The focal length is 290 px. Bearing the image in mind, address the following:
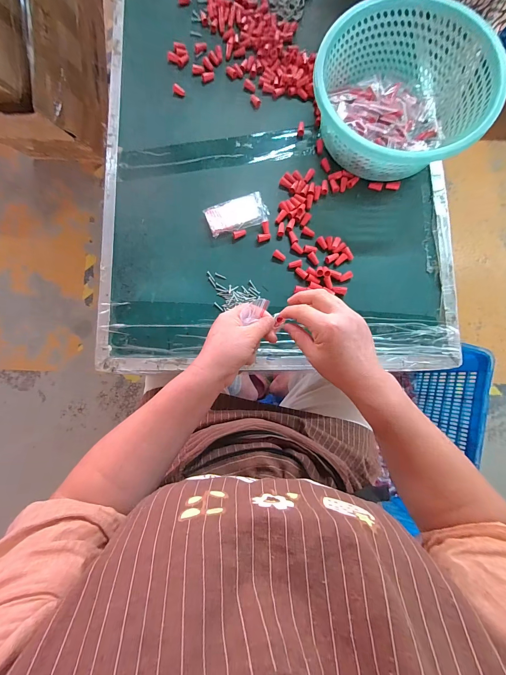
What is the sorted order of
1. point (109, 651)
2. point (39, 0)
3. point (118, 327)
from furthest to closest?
point (39, 0) → point (118, 327) → point (109, 651)

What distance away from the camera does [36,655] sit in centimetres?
13.5

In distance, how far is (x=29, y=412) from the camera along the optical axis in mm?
1136

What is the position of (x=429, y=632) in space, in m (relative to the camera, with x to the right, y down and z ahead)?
(0.098, 0.165, 0.164)

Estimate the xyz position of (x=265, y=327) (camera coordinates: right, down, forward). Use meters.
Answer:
(0.014, -0.013, 0.370)

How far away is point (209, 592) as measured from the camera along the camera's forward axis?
0.16 metres

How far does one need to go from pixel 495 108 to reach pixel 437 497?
537 mm

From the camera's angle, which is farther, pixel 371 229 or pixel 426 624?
pixel 371 229

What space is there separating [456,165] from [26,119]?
71.38 inches

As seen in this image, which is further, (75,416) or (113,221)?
(75,416)

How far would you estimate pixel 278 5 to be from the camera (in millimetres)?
577

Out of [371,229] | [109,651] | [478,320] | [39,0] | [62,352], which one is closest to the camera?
[109,651]

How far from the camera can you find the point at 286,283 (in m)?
0.49

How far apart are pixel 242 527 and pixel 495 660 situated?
0.14m

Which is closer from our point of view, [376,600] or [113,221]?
[376,600]

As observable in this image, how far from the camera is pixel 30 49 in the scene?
0.82 meters

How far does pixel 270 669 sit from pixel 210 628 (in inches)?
1.33

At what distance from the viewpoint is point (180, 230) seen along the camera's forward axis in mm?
490

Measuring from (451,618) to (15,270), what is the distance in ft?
5.46

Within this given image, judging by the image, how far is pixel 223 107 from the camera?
1.787ft

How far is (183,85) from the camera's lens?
1.798 ft

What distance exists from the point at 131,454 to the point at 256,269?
0.34 m

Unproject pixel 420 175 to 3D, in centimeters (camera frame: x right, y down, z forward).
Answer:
(29.5, -28.9, 53.9)
